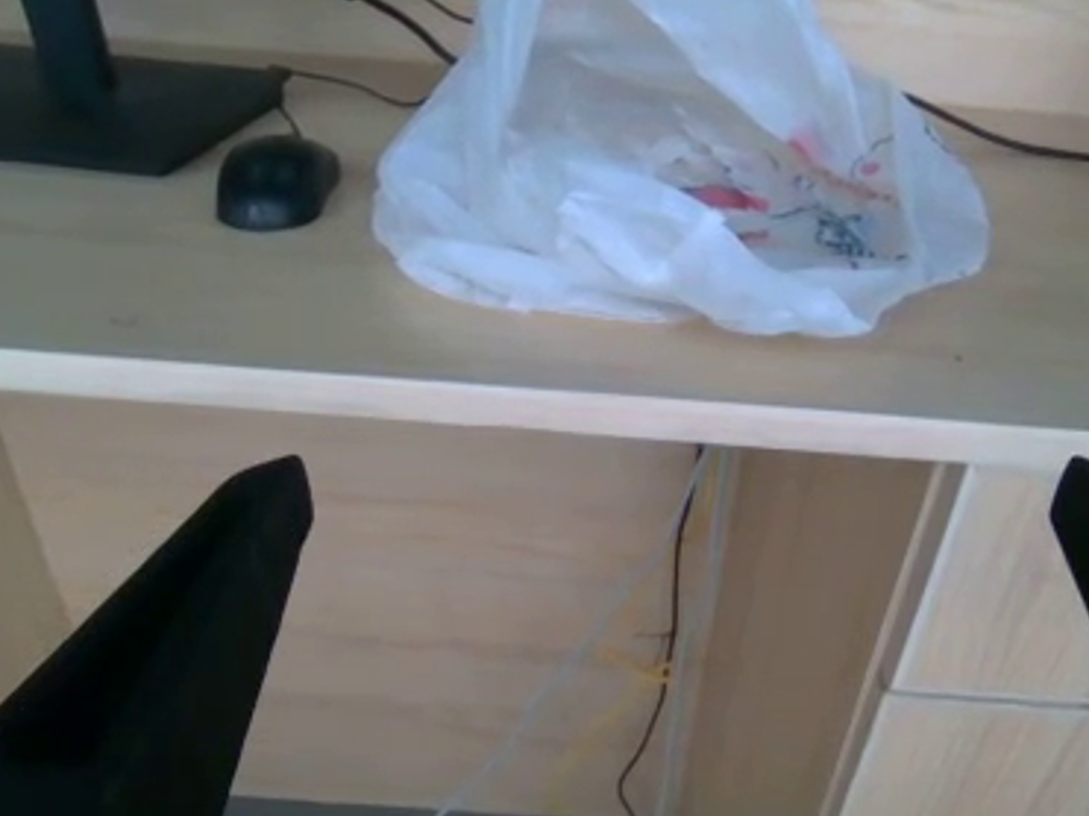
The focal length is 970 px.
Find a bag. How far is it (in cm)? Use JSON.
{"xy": [582, 113], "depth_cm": 60.0}
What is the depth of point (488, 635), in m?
1.118
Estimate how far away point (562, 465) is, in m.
0.970
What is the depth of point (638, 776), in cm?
123.7
